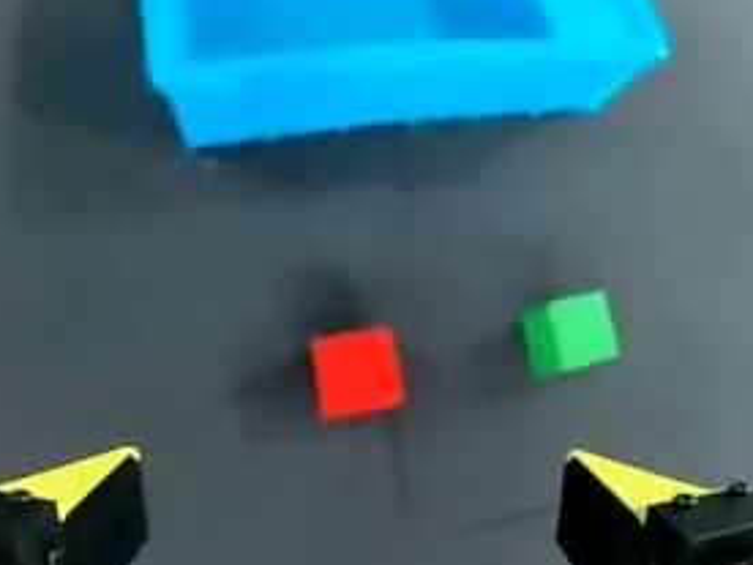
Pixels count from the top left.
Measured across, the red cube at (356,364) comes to 3 cm.
